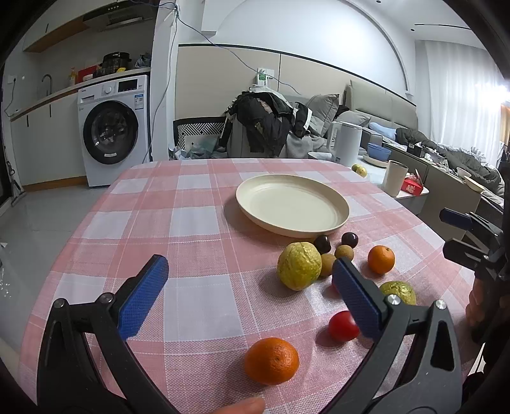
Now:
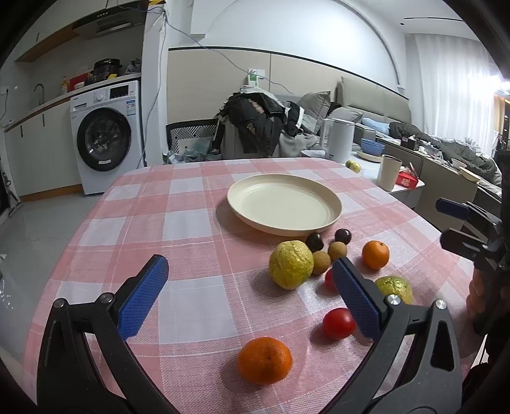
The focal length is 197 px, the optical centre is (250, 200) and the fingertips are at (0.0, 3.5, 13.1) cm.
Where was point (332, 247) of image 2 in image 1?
[339, 250]
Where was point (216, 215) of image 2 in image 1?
[224, 213]
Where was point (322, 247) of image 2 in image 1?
[330, 250]
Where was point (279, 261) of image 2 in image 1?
[288, 262]
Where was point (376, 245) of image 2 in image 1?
[382, 250]
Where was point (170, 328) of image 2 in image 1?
[174, 326]
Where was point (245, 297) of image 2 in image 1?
[253, 297]
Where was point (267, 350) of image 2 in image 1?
[275, 351]
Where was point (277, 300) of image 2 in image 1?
[284, 301]
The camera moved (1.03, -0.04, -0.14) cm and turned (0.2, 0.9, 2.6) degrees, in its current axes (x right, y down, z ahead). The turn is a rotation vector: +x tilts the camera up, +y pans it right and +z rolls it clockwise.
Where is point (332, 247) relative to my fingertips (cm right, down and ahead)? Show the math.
Same point in image 1: (339, 250)
Lens distortion: too large to triangulate
Depth by eye ≈ 26.6 cm
Right of the camera ≈ 12.1 cm
Down from the camera ≈ 7.0 cm
From the fingertips = (right, down, depth) - fingertips = (12.1, 7.0, 26.6) - (0.0, 3.5, 13.1) = (12.1, 3.5, 13.5) cm
Would the fingertips close on that exact spot? no
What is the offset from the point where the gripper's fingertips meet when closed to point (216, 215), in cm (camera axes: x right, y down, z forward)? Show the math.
Same point in image 1: (224, 213)
Lens distortion: small
Without the rotation = (224, 213) rotated by (-0.2, -0.9, -2.6) degrees = (221, 215)
Shift in x = 221 - 216 = 5 px, too small to triangulate
Depth by eye ≈ 37.6 cm
Right of the camera = (x - centre x) × depth / focal length = (216 - 250) × 37.6 / 197 = -6.5 cm
Down from the camera = (y - centre y) × depth / focal length = (215 - 200) × 37.6 / 197 = 2.9 cm
From the fingertips = (right, down, depth) - fingertips = (-6.5, 2.9, 37.6) - (0.0, 3.5, 13.1) = (-6.5, -0.6, 24.5) cm
Would the fingertips close on that exact spot? no
